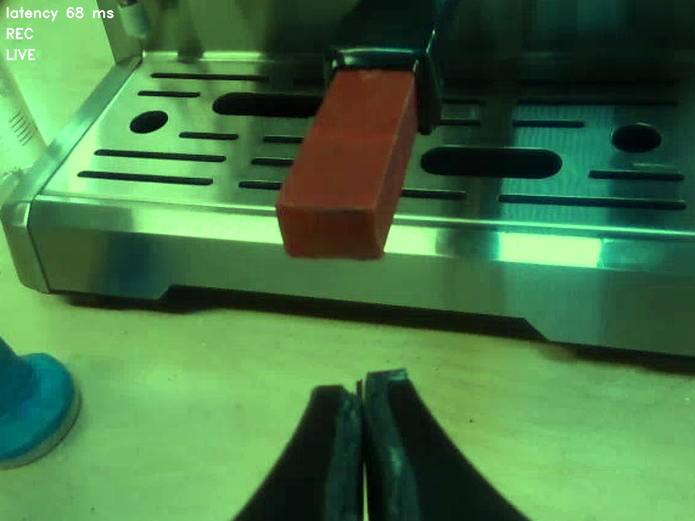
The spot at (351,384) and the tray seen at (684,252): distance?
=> A string stretched from the spot at (351,384) to the tray seen at (684,252) would measure 5.4 inches.
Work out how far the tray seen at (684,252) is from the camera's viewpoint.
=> The distance between the lens and the tray seen at (684,252) is 10.1 inches.
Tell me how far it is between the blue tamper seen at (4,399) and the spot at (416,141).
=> The blue tamper seen at (4,399) and the spot at (416,141) are 7.8 inches apart.
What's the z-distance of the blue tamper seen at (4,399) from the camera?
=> The blue tamper seen at (4,399) lies at roughly 11.7 inches from the camera.
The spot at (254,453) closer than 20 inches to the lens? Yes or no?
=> Yes
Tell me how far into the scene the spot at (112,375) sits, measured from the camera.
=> Relative to the camera, the spot at (112,375) sits at a depth of 13.0 inches.
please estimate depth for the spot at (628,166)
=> The photo places the spot at (628,166) at a depth of 11.3 inches.
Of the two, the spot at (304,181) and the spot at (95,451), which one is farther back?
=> As for the spot at (304,181) and the spot at (95,451), the farther away is the spot at (95,451).
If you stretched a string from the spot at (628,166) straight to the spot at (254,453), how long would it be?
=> As the crow flies, the spot at (628,166) to the spot at (254,453) is 7.2 inches.
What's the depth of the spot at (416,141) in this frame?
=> The z-distance from the camera to the spot at (416,141) is 12.6 inches.
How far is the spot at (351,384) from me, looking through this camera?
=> The depth of the spot at (351,384) is 12.1 inches.
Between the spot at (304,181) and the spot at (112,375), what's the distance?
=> The segment joining the spot at (304,181) and the spot at (112,375) has a length of 8.4 inches.
